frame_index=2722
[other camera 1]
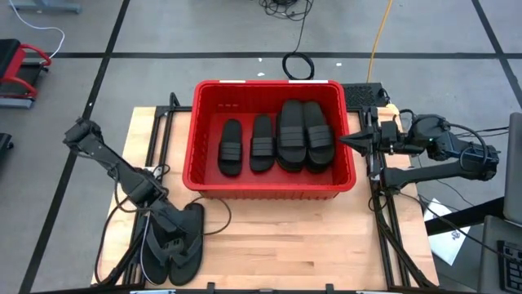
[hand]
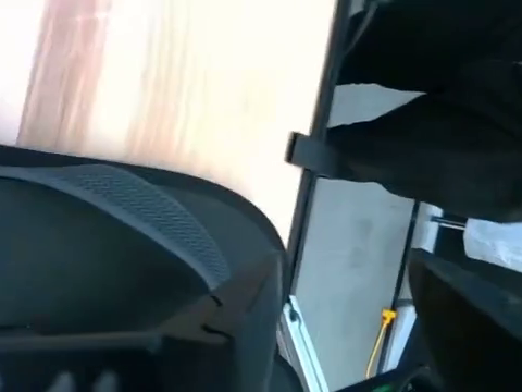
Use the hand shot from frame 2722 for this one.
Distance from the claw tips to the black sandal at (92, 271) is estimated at one hundred forty-one millimetres.
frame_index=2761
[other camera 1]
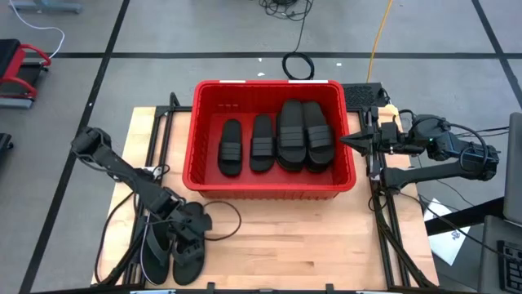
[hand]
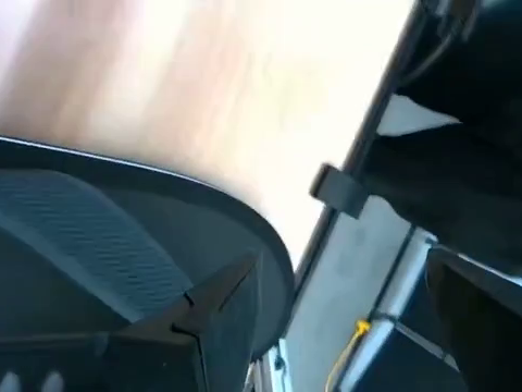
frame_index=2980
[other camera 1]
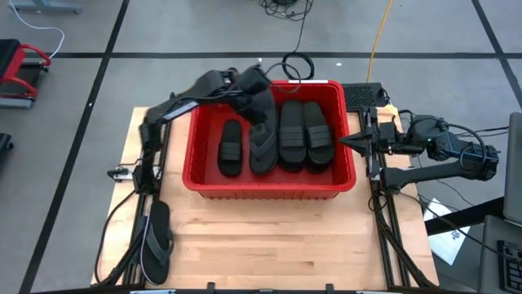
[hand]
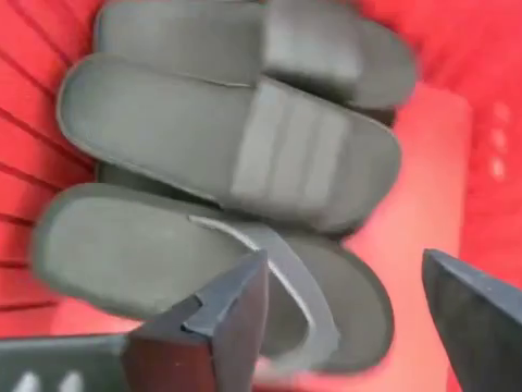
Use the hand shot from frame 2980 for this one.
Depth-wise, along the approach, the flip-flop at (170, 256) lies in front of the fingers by one hundred nineteen millimetres.
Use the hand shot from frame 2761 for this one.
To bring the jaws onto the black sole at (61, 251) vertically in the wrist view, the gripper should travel five millimetres up.
